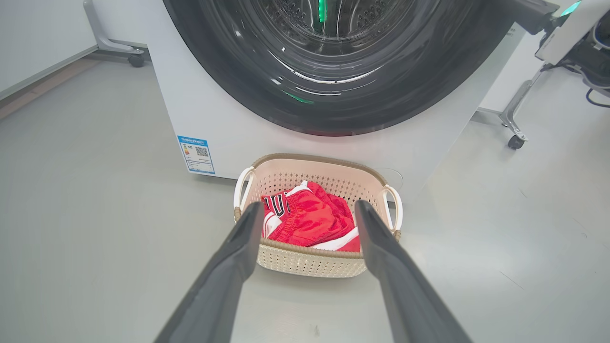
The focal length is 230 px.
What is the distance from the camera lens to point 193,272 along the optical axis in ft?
1.355

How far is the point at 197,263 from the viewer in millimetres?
425

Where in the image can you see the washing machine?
(228, 115)

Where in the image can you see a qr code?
(201, 151)
